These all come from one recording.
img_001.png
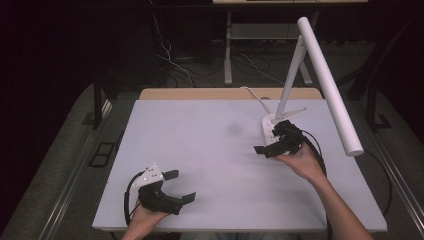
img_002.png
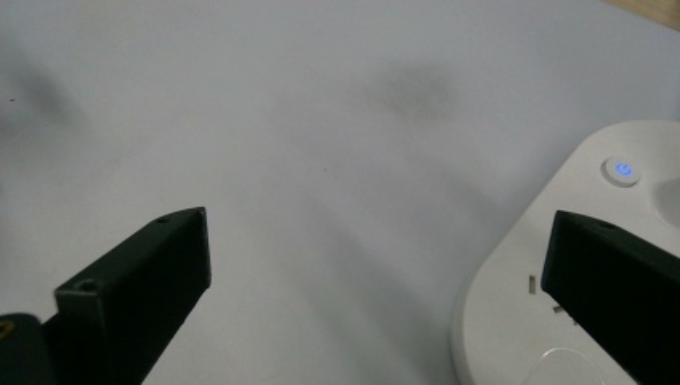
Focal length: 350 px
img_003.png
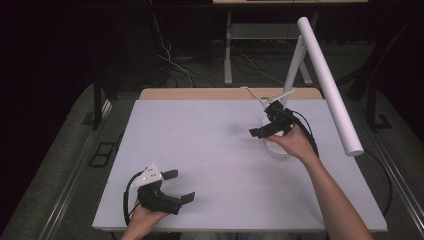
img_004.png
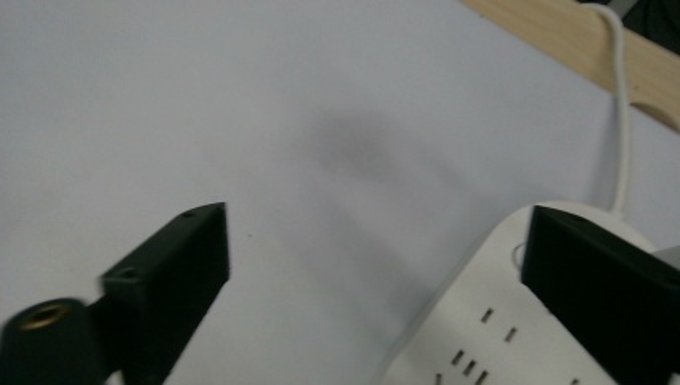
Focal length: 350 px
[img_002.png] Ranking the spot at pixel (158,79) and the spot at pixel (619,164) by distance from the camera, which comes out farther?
The spot at pixel (158,79)
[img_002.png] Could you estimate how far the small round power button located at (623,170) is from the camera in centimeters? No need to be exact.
Roughly 16 centimetres
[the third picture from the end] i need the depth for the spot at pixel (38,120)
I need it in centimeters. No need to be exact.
Roughly 27 centimetres
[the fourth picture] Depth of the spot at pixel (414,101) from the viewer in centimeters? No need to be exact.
Roughly 25 centimetres
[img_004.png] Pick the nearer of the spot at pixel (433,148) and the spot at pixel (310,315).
The spot at pixel (310,315)
